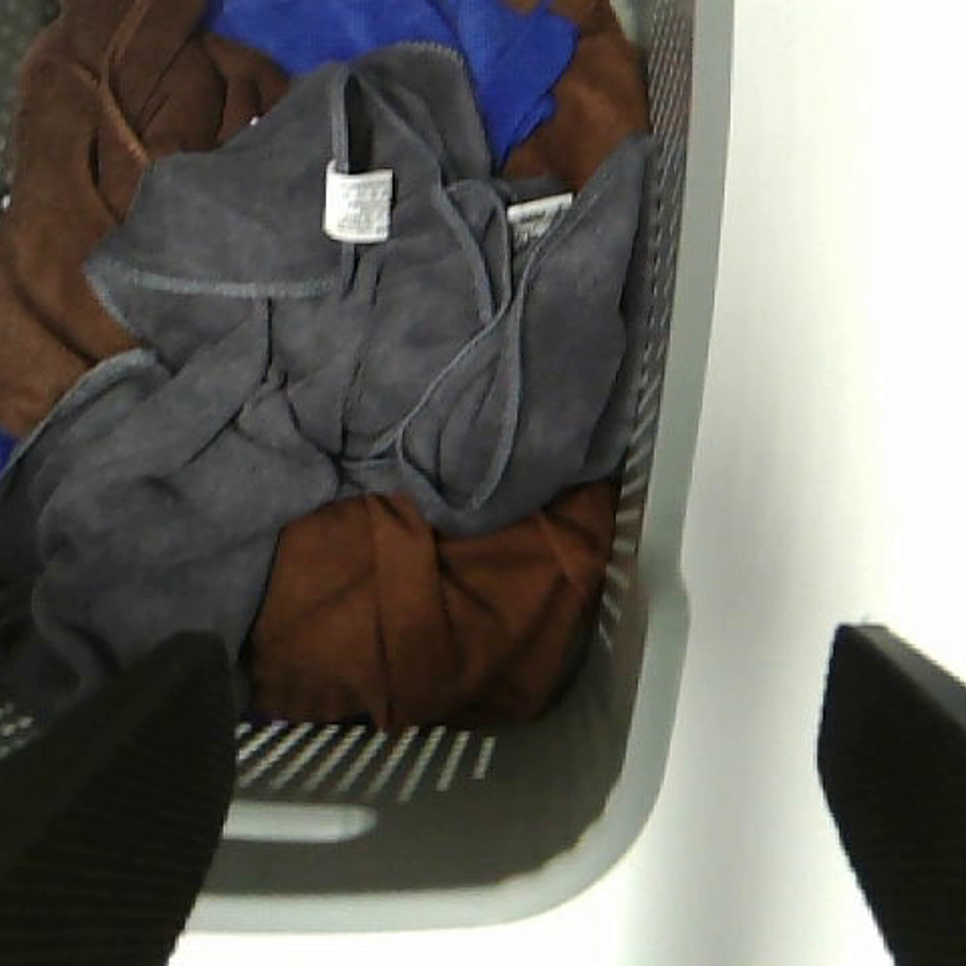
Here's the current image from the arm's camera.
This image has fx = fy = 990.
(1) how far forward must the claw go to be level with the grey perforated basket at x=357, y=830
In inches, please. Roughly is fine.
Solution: 4 inches
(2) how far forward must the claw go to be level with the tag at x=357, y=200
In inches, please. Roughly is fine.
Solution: 11 inches
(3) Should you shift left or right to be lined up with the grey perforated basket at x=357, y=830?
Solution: Left
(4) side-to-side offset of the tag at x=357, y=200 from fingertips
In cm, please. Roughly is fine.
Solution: Left: 6 centimeters
